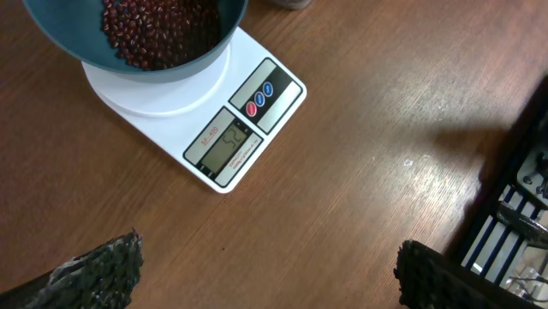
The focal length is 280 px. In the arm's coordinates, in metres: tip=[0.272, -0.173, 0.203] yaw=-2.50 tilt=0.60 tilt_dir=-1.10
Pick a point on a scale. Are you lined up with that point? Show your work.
Scale: at (214, 115)
Going straight down, the gripper lands at: (249, 212)
Error right in the picture ≈ -0.040 m
Error up in the picture ≈ 0.100 m
Picture right, in the arm's axes = (cos(yaw), sin(yaw)) = (cos(-2.50), sin(-2.50)) = (-0.801, -0.598)
Picture up, in the arm's axes = (-sin(yaw), cos(yaw)) = (0.598, -0.801)
Move = error right × picture right + error up × picture up = -0.040 × (-0.801, -0.598) + 0.100 × (0.598, -0.801) = (0.092, -0.056) m
Goal = tip + move = (0.272, -0.173) + (0.092, -0.056) = (0.364, -0.229) m
Distance to move = √(0.092² + (-0.056)²) = 0.108 m
Lined up (within 0.02 m)? 0.108 ≥ 0.02, so no
